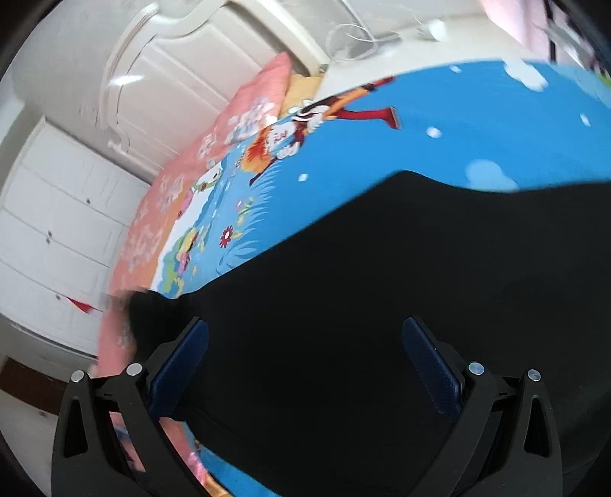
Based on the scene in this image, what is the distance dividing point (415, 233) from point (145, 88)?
3.916ft

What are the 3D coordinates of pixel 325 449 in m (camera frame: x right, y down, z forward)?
(0.013, 0.147, 0.131)

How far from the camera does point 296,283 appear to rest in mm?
196

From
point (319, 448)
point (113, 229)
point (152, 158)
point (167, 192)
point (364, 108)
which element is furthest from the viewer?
point (113, 229)

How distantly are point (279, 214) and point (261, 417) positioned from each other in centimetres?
22.8

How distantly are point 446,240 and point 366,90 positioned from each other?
27.9 cm

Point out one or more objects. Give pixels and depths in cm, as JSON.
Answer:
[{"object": "blue sheet", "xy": [419, 144], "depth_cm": 19.6}]

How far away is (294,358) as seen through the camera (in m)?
0.173

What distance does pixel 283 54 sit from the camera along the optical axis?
1.690ft

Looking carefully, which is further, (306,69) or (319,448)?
(306,69)

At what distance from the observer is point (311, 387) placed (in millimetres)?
157

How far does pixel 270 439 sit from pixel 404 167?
11.05 inches

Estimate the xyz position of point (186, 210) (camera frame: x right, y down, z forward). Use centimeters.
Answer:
(-33.9, -12.0, 58.3)

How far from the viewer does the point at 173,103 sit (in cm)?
76.5

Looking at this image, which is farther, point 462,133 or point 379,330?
point 462,133

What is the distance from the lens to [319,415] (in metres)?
0.145

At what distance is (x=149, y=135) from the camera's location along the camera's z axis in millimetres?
996

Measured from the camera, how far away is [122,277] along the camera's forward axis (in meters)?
0.983
